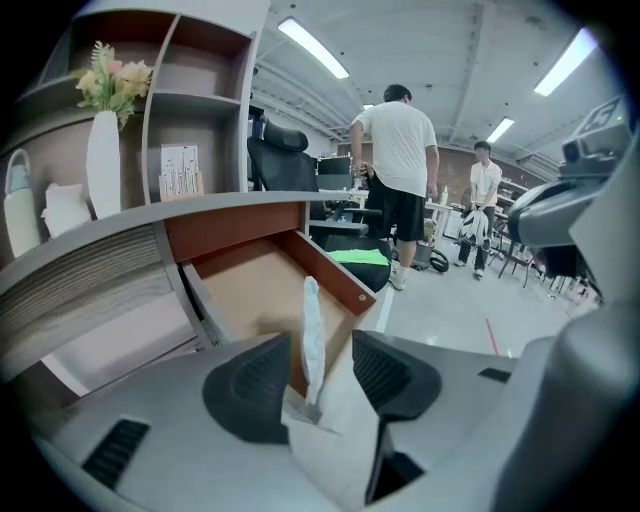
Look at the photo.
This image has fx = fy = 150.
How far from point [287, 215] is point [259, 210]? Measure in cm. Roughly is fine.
6 cm

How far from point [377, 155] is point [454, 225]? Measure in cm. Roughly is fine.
378 cm

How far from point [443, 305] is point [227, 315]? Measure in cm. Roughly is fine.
145 cm

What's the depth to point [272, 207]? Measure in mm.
203 mm

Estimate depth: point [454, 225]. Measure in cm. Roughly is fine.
309 cm

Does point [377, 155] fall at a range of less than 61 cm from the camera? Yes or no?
no

